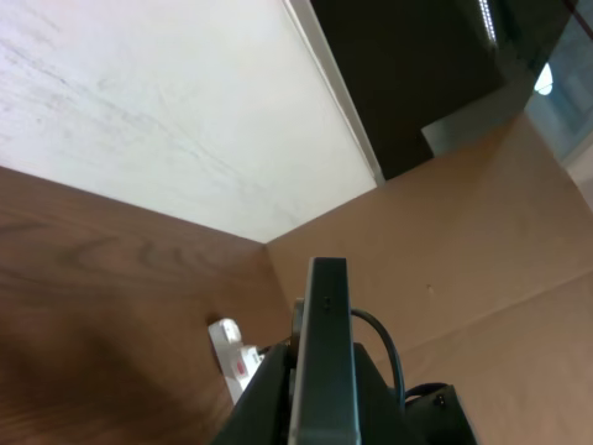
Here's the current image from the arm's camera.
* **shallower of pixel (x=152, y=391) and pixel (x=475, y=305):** Pixel (x=152, y=391).
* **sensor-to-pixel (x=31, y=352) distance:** 39 cm.
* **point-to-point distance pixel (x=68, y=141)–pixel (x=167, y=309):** 27 cm.
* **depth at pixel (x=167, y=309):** 61 cm.
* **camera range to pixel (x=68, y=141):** 48 cm.
